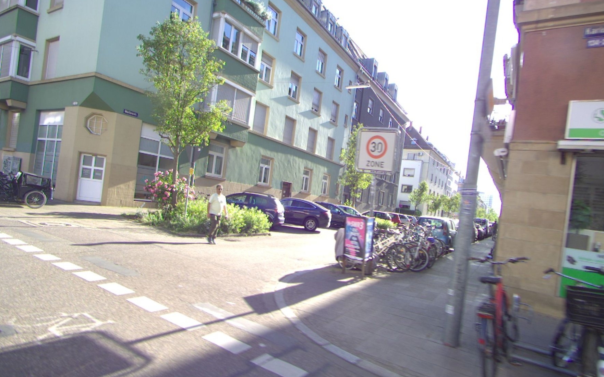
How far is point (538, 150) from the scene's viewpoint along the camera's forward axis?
581 centimetres

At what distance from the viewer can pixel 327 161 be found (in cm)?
3124

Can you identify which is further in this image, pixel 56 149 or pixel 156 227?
pixel 56 149

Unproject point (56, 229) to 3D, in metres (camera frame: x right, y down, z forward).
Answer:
(-6.02, 0.97, 8.36)

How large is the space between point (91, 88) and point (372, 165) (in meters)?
12.8

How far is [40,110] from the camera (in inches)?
669

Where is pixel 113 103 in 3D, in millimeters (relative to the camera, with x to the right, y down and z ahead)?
(-8096, -3490, 14829)

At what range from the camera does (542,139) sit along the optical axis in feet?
19.1

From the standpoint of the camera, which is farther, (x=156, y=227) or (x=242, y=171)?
(x=242, y=171)

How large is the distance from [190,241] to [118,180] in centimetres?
781

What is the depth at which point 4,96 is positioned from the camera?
17.3 m

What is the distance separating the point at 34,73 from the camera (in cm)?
1739

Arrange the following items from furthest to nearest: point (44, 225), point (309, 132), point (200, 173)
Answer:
point (309, 132)
point (200, 173)
point (44, 225)

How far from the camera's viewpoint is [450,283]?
737cm

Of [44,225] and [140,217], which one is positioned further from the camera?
[140,217]

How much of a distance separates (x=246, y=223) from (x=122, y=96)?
7925mm

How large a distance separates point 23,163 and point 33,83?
383 centimetres

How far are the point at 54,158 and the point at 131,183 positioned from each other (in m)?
3.78

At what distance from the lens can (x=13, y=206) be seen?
37.7 ft

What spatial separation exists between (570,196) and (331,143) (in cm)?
2687

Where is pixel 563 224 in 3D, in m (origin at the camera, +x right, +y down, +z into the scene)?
(4.34, 0.58, 5.54)

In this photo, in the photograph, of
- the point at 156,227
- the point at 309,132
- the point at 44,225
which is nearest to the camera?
the point at 44,225

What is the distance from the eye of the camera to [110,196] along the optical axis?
15.0 metres
